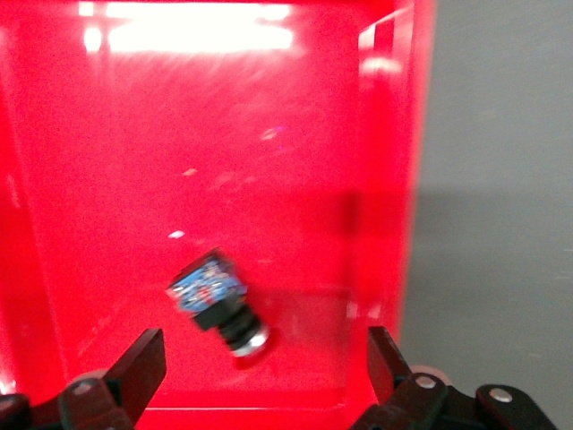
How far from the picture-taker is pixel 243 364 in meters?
0.26

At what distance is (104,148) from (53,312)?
0.13 metres

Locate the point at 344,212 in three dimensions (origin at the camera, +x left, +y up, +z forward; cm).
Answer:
(-3.6, 0.4, 22.8)

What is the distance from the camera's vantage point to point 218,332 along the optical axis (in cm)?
22.2

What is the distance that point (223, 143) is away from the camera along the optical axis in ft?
0.70

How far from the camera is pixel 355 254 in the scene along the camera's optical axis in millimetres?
236

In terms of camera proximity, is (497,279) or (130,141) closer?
(130,141)

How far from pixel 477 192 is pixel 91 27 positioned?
0.25 m

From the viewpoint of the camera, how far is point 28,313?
0.771 ft

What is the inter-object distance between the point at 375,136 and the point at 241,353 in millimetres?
162

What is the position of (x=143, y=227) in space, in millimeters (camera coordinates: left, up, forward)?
(96, -5, 229)

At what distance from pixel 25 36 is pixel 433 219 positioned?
269 mm

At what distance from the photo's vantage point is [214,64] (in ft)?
0.66

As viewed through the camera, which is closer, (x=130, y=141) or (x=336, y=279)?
(x=130, y=141)

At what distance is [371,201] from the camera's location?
223 millimetres

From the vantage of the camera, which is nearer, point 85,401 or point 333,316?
point 85,401

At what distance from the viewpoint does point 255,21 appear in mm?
194

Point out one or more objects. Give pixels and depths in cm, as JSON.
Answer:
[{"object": "button", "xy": [218, 300], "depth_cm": 21.3}]
